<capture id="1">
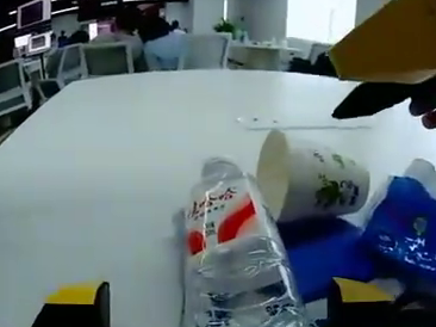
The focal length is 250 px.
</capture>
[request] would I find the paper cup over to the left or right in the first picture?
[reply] right
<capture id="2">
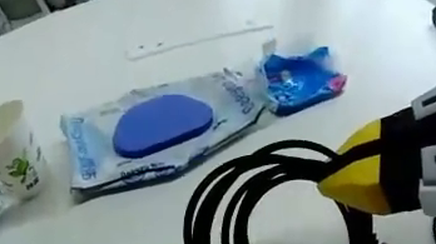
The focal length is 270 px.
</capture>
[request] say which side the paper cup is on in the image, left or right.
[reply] left
